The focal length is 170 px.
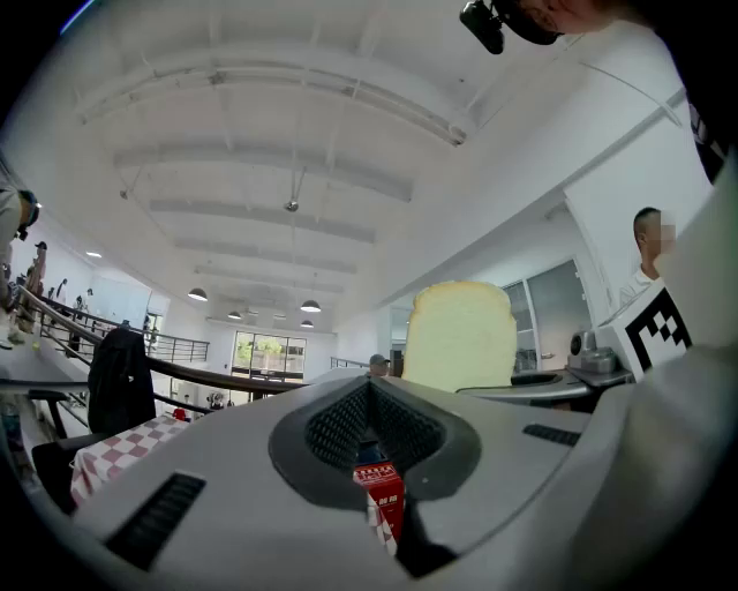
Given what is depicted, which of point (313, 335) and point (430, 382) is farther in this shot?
point (313, 335)

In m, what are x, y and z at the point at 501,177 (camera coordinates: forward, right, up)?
(1.150, 1.179, 1.041)

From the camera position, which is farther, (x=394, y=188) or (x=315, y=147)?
(x=394, y=188)

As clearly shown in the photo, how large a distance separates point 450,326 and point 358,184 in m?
2.703

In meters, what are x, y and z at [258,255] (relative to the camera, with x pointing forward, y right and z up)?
(4.263, -3.002, 1.057)

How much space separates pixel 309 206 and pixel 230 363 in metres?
6.677

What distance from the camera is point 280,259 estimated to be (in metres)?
4.452

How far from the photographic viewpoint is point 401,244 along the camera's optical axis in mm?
2772

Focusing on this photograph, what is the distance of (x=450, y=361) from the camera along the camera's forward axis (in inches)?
5.60

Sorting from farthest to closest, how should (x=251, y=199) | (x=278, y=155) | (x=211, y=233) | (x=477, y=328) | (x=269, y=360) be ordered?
(x=269, y=360) → (x=211, y=233) → (x=251, y=199) → (x=278, y=155) → (x=477, y=328)

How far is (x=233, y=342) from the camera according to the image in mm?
5672

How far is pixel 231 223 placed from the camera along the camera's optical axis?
3.244 meters

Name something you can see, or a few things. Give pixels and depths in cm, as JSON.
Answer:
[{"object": "bread", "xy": [458, 336], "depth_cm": 14.3}]

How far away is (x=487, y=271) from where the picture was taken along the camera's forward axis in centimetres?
309.7

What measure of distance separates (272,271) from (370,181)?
4.235 m

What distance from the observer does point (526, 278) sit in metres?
2.670

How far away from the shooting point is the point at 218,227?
331.5 centimetres

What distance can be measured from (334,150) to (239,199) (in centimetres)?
225.6
